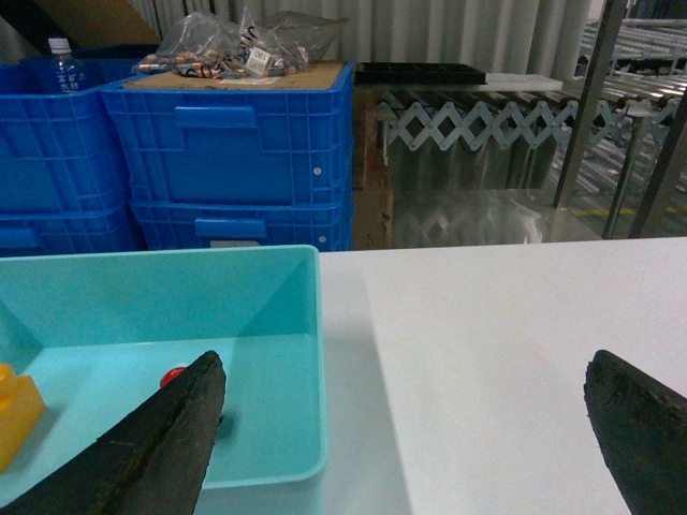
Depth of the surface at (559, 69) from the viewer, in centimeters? About 195.9 cm
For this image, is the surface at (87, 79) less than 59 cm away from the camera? No
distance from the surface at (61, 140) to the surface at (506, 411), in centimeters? About 60.6 cm
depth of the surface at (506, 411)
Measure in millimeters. About 368 mm
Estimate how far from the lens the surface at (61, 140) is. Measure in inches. About 21.6 in
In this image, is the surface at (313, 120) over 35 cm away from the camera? Yes
